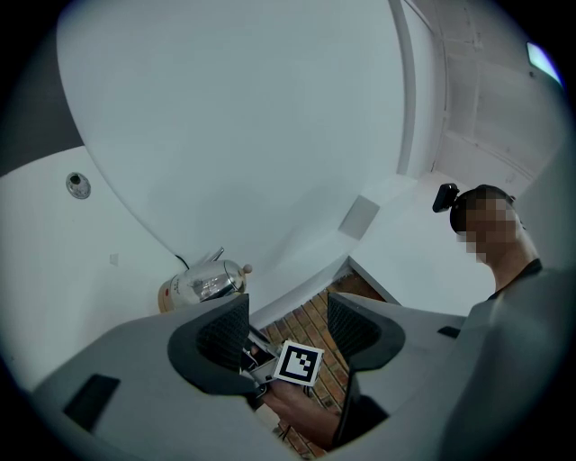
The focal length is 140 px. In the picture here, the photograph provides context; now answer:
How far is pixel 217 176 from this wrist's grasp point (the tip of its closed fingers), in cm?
36.9

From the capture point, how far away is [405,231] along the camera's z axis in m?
0.702

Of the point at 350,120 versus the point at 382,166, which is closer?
the point at 350,120

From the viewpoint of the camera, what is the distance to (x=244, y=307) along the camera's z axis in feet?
0.276

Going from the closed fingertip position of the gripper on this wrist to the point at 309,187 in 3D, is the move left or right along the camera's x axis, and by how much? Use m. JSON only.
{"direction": "right", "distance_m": 0.075}

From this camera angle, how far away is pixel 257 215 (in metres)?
0.479

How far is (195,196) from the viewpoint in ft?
1.117

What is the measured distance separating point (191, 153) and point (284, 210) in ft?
1.187

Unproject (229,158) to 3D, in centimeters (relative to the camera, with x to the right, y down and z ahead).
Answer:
(-16.2, -19.2, 33.3)

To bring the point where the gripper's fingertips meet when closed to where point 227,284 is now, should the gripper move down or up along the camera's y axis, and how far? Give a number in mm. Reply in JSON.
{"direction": "down", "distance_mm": 79}

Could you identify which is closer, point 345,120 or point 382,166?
point 345,120

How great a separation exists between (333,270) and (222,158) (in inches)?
28.13

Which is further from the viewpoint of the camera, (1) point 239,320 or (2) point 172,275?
(2) point 172,275

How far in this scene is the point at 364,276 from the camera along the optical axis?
0.660m

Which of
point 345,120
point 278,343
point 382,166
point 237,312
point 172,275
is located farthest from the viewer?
point 382,166

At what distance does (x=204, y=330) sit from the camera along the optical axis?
0.048 m

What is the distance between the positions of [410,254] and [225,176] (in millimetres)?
947

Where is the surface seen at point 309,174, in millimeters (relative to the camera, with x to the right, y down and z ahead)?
(79, -204, 486)

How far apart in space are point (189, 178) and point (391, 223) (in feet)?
3.500

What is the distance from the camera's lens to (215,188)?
1.177 feet

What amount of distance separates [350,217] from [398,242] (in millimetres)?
334

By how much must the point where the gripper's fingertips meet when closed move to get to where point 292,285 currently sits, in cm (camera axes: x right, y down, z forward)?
(1.5, 21.8, 50.0)

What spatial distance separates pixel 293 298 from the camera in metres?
0.657

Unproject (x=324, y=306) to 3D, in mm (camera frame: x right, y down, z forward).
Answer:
(202, 435, 679)

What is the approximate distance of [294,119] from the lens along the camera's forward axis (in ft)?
1.140

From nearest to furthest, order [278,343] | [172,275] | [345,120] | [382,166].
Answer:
[172,275], [345,120], [278,343], [382,166]

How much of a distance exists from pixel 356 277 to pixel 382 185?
585 millimetres
